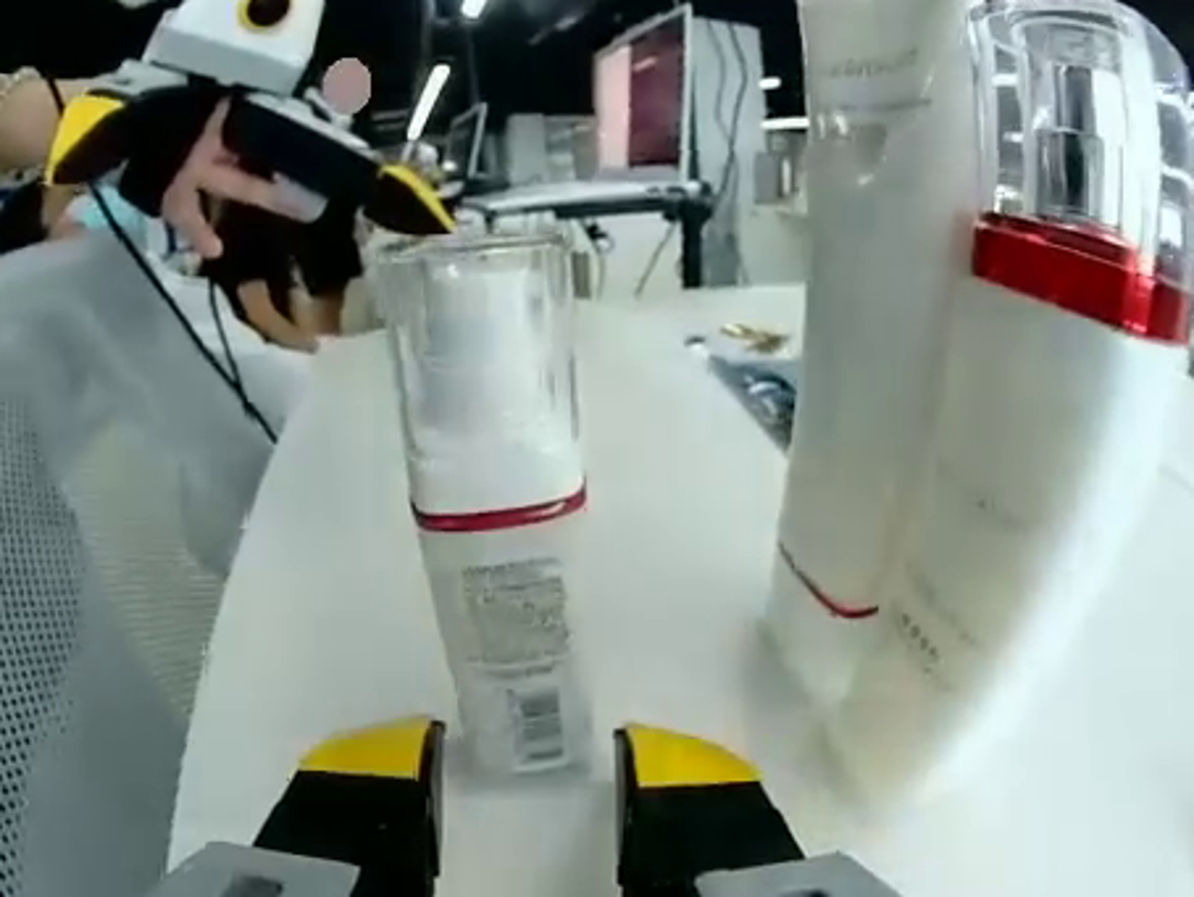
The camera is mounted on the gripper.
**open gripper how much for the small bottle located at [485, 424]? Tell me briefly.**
About 2.9 centimetres across.

